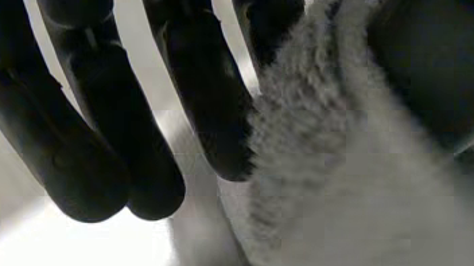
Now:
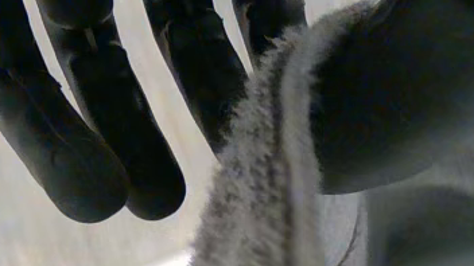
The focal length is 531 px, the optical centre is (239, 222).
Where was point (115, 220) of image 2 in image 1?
hidden
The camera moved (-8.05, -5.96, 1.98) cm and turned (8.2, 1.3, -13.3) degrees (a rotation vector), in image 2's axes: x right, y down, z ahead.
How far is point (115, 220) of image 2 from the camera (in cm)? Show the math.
In image 1: hidden, so can't triangulate
Estimated depth ≈ 54.7 cm
